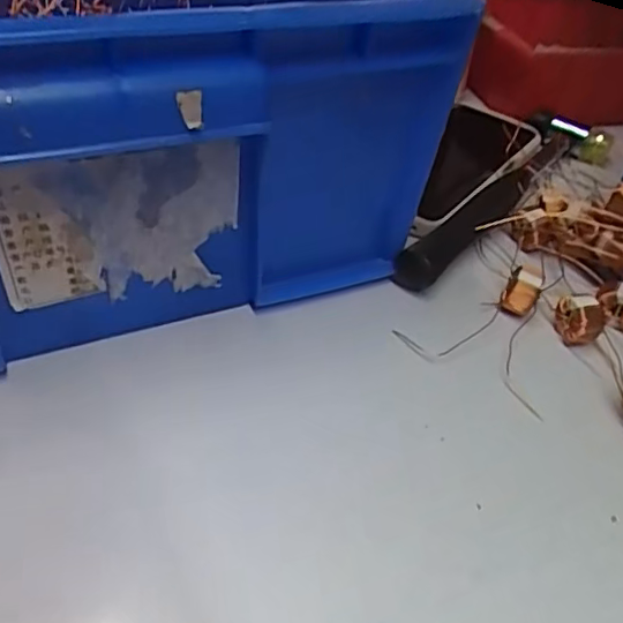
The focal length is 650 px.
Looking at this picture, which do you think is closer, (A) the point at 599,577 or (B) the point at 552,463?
(A) the point at 599,577

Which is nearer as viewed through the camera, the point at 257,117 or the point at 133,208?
the point at 257,117

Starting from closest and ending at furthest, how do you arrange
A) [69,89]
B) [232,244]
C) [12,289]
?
1. [69,89]
2. [12,289]
3. [232,244]

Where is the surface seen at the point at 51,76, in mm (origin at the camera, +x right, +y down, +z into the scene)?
(-81, -73, 203)

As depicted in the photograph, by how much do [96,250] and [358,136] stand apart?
0.119m

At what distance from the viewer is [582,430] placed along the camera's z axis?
0.956 ft

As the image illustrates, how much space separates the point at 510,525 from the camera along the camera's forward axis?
0.833 ft

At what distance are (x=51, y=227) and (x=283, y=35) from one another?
0.363ft

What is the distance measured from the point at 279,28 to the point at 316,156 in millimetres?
59

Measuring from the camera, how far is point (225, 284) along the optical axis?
1.023 ft

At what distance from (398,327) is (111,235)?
0.146m

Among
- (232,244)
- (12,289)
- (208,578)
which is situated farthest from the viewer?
(232,244)

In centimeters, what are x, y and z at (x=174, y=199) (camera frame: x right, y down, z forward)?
(-5.5, -4.5, 26.3)

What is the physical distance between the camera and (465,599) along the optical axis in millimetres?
231

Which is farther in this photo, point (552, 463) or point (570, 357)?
point (570, 357)

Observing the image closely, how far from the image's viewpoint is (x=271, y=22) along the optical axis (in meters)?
0.226

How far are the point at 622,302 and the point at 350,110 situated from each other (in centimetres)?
17.7

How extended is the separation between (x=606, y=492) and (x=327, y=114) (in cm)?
19.2

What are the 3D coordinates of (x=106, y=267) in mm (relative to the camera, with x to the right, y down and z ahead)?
(-85, -19, 271)

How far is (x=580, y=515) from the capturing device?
260 millimetres

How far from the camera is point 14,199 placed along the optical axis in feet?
0.755

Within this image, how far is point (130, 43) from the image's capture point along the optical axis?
7.97 inches

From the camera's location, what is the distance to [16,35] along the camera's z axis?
0.619ft
